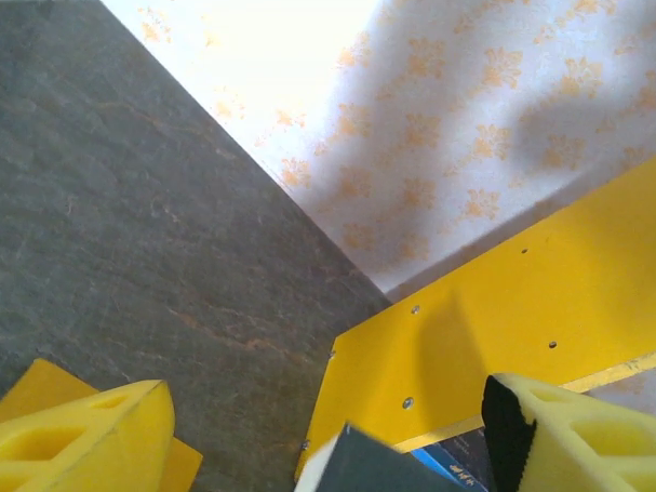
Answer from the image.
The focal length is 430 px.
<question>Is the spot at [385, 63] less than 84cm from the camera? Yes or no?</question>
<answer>yes</answer>
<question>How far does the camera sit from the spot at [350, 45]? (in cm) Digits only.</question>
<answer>55.1</answer>
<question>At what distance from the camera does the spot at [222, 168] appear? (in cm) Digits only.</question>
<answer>58.9</answer>
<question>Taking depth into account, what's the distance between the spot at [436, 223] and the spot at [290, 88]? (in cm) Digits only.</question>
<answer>29.5</answer>
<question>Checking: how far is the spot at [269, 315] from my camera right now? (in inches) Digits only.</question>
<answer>20.0</answer>
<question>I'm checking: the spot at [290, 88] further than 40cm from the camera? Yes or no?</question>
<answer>yes</answer>
